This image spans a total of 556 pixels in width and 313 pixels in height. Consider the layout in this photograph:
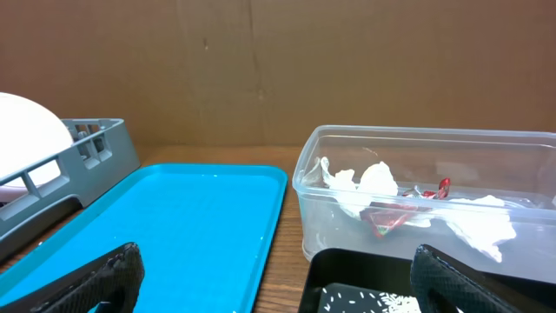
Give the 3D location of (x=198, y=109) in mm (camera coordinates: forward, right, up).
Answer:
(648, -177, 106)

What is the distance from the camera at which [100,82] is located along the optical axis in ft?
2.19

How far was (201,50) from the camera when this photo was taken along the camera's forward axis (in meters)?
0.58

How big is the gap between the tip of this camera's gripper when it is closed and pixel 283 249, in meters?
0.27

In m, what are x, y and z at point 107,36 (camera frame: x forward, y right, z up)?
(0.610, -0.367, 0.260)

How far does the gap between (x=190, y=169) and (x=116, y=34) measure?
1.124 feet

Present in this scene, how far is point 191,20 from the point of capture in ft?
1.83

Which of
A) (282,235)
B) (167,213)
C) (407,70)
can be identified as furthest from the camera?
(407,70)

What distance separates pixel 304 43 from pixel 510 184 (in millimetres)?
402

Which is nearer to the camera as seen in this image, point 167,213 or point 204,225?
point 204,225

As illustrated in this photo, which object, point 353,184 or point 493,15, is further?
point 493,15

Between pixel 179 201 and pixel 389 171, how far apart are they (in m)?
0.34

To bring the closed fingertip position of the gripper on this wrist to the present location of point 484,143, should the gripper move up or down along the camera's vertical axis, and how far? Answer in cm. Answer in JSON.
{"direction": "up", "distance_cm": 5.2}

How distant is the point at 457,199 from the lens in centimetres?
38.7

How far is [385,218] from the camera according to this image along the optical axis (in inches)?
10.66

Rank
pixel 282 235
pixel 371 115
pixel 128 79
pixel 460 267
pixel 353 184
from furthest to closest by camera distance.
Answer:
pixel 128 79, pixel 371 115, pixel 353 184, pixel 282 235, pixel 460 267

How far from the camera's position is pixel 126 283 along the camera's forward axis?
0.09m

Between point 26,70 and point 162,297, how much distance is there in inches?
28.89

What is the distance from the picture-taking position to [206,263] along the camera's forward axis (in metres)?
0.34

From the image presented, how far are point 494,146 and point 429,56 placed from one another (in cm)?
21.1

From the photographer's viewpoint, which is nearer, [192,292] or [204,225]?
[192,292]

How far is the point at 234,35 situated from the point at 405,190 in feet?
1.38

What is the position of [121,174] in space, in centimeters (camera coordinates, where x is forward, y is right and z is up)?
(55.0, -30.3, -3.7)

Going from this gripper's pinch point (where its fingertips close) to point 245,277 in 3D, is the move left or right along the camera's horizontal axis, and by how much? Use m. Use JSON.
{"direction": "left", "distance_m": 0.033}

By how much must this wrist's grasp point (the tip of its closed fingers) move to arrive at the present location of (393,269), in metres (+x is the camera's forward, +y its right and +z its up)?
(0.179, 0.115, -0.076)

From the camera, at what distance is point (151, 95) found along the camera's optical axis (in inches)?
25.82

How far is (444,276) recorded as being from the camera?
0.253 ft
